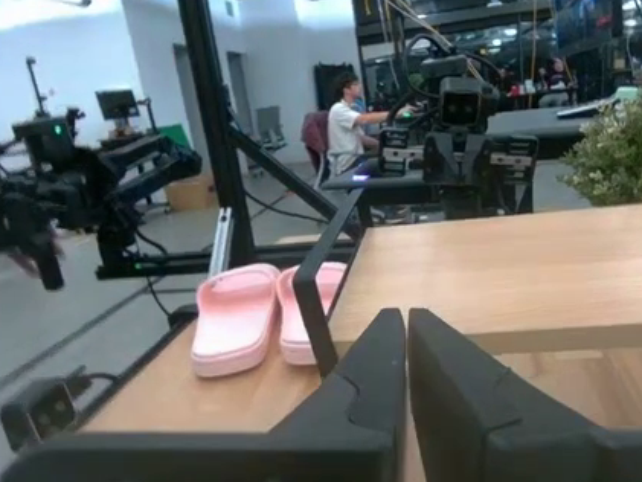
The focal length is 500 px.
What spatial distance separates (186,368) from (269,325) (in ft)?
0.34

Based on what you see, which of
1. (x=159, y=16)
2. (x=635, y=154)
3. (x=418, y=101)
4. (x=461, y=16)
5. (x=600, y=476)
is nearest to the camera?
(x=600, y=476)

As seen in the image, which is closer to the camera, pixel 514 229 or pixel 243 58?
pixel 514 229

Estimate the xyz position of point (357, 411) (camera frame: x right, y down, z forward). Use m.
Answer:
(0.005, 0.022, 0.063)

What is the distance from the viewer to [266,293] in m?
0.62

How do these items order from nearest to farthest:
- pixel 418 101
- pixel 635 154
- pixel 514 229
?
pixel 514 229
pixel 635 154
pixel 418 101

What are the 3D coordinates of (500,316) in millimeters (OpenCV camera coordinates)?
(86, 36, 232)

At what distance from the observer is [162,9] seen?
5.42 m

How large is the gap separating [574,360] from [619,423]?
93 millimetres

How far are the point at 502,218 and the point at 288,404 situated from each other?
254mm

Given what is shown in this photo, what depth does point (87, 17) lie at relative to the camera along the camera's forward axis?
517.1 centimetres

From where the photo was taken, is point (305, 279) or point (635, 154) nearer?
point (305, 279)

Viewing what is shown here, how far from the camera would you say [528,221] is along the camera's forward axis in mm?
371

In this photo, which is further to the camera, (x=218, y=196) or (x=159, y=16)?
(x=159, y=16)

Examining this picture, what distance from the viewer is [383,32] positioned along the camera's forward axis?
16.269ft

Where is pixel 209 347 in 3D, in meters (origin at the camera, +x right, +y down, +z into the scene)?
(-0.118, 0.114, 0.546)

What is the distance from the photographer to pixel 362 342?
0.286ft

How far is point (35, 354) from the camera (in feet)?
8.86

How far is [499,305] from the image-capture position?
24.3cm

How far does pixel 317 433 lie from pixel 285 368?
487 millimetres

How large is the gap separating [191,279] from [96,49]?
203.67 inches

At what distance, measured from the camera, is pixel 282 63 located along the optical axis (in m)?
5.19

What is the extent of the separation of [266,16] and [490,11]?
2241 mm
